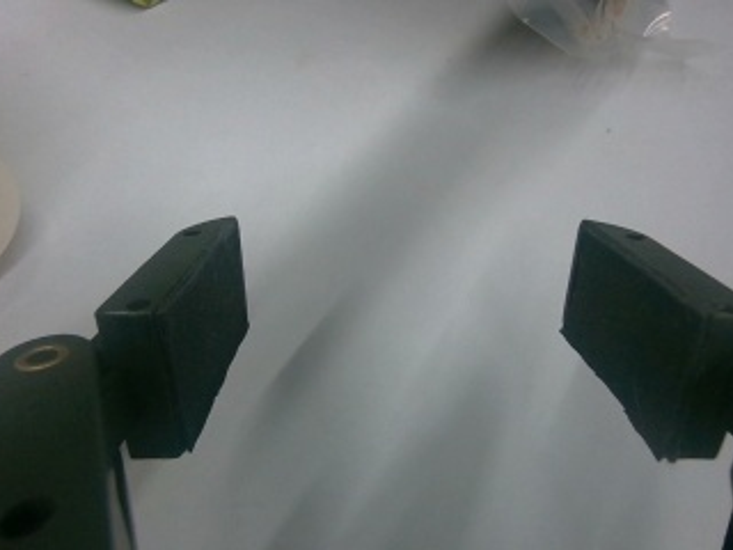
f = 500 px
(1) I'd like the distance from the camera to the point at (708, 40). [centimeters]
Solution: 19.9 centimeters.
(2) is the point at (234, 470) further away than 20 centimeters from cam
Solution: No.
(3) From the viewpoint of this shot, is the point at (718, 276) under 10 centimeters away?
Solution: No.
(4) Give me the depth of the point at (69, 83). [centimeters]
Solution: 16.1 centimeters.
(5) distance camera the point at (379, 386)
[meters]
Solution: 0.119 meters.
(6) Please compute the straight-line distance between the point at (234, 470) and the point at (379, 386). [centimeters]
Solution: 3.7 centimeters.
